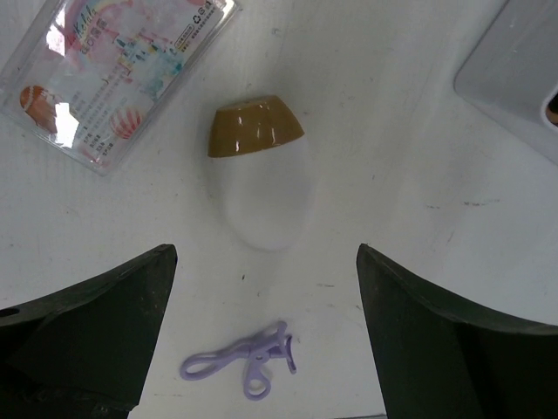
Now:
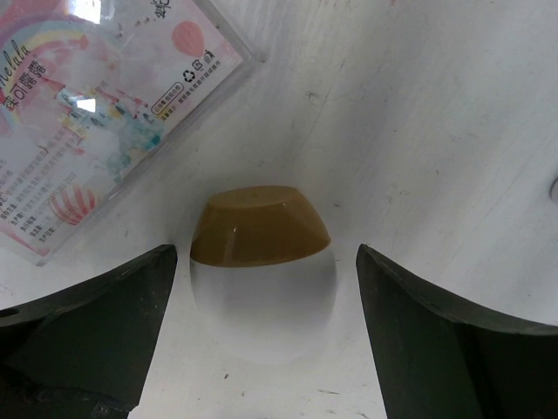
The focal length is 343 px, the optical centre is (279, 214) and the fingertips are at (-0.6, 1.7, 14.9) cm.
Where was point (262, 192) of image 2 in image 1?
[252, 101]
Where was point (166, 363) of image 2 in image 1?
[194, 269]
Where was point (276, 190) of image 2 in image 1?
[262, 99]
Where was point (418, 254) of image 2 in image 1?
[371, 147]
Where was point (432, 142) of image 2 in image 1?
[364, 57]
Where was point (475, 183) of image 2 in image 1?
[400, 85]
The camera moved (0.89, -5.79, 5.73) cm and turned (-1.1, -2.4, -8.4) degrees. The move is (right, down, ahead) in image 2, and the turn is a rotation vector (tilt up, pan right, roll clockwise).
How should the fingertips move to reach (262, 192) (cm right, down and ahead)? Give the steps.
In image 1: (252, 101)
Lens distortion: small
Corrected for the turn = (252, 101) rotated by (1.1, 2.4, 8.4) degrees = (284, 92)
Disparity in y = 92 - 192 = -100 px
Pixels from centre = 92 - 214 = -122 px
Depth = (focal length · move down - pixels from centre · move ahead) / disparity = (343 · (-5.79) - (-122) · 5.73) / (-100) = (-1985.97 - (-699.06)) / (-100) = -1286.91 / (-100) = 12.9 cm
Right of the camera = (x - centre x) · depth / focal length = (262 - 279) · 12.9 / 343 = -0.6 cm
Down from the camera = (y - centre y) · depth / focal length = (192 - 214) · 12.9 / 343 = -0.8 cm
From the fingertips = (right, down, depth) - fingertips = (-0.6, -0.8, 12.9) - (-0.6, 1.7, 14.9) = (0.0, -2.5, -2.0) cm
If I closed now, would that point be between the fingertips? no
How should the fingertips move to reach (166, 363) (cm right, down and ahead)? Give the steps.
In image 1: (194, 269)
Lens distortion: small
Corrected for the turn = (194, 269) rotated by (1.1, 2.4, 8.4) degrees = (203, 250)
Disparity in y = 250 - 363 = -113 px
Pixels from centre = 250 - 214 = 36 px
Depth = (focal length · move down - pixels from centre · move ahead) / disparity = (343 · (-5.79) - 36 · 5.73) / (-113) = (-1985.97 - 206.28) / (-113) = -2192.25 / (-113) = 19.4 cm
Right of the camera = (x - centre x) · depth / focal length = (166 - 279) · 19.4 / 343 = -6.4 cm
Down from the camera = (y - centre y) · depth / focal length = (363 - 214) · 19.4 / 343 = 8.4 cm
From the fingertips = (right, down, depth) - fingertips = (-6.4, 8.4, 19.4) - (-0.6, 1.7, 14.9) = (-5.8, 6.7, 4.5) cm
If I closed now, would that point be between the fingertips? no
